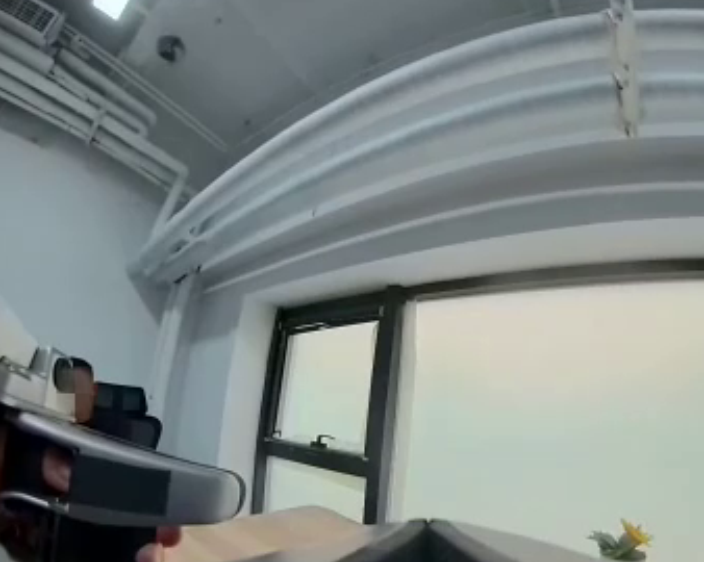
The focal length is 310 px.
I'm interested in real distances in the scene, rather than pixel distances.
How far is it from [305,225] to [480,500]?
5.089ft

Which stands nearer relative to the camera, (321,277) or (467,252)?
(467,252)

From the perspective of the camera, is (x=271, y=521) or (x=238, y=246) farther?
(x=238, y=246)

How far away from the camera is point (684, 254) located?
0.793m

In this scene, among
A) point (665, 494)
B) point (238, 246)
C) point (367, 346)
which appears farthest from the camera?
point (238, 246)

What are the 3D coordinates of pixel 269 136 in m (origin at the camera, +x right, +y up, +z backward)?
(-0.656, 1.132, -2.520)

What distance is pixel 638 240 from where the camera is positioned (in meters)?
0.832

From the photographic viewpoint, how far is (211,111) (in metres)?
2.620

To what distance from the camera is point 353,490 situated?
1.321m

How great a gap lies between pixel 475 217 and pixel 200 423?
1.965m

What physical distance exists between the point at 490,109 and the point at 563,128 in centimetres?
22.7

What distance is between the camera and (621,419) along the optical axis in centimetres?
77.7

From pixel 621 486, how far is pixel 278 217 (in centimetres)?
182.8

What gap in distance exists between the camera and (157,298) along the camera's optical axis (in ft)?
8.358

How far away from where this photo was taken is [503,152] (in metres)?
0.995

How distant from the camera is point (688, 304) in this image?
0.779m

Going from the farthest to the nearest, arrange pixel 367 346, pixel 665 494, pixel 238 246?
pixel 238 246 → pixel 367 346 → pixel 665 494

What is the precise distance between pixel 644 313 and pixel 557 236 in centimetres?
48.3

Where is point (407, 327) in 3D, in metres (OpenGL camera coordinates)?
(0.267, -0.226, -1.530)

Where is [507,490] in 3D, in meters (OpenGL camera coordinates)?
(0.575, -0.789, -0.924)

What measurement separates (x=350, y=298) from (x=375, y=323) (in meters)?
0.235

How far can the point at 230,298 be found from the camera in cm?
218.8

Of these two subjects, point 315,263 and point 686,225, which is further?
point 315,263
